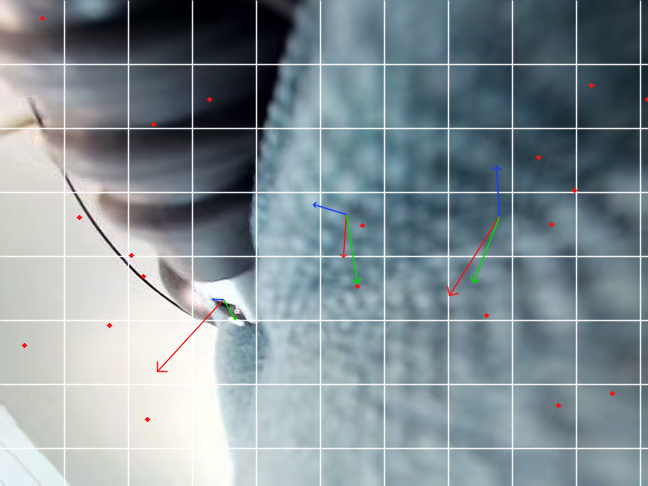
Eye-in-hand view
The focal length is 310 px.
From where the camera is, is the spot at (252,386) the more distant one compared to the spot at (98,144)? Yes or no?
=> Yes
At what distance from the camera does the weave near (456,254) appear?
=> 6.5 centimetres
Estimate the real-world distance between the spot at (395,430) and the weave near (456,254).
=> 3.9 centimetres
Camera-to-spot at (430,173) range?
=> 6.2 centimetres
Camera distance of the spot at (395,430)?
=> 6.3 centimetres
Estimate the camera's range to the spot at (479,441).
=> 5.1 centimetres
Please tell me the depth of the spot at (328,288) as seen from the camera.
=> 7.7 centimetres
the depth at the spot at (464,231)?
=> 6.4 centimetres
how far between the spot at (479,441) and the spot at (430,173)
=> 5.0 centimetres
